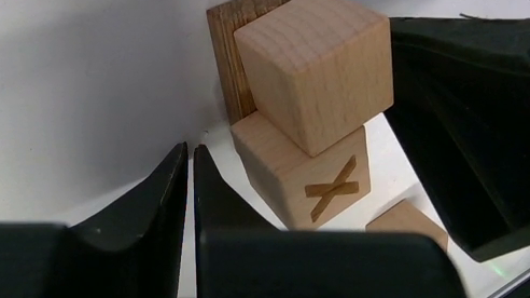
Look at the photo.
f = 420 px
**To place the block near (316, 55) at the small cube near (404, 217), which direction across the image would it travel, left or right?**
Right

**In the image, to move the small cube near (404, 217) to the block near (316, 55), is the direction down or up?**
Up

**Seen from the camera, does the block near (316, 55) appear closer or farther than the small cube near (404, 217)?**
Closer

